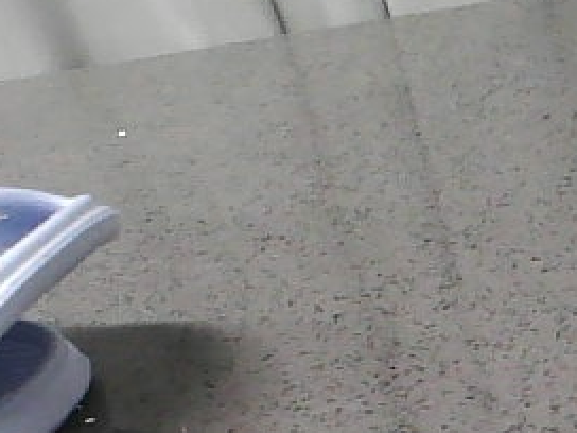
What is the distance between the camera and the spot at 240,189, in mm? 487 millimetres
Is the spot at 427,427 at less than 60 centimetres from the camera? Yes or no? yes
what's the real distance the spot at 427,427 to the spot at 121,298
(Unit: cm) 17.5 centimetres
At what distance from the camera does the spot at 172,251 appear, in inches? 17.9 inches
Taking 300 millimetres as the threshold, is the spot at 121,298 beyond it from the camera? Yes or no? yes
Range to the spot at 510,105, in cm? 47.3 centimetres
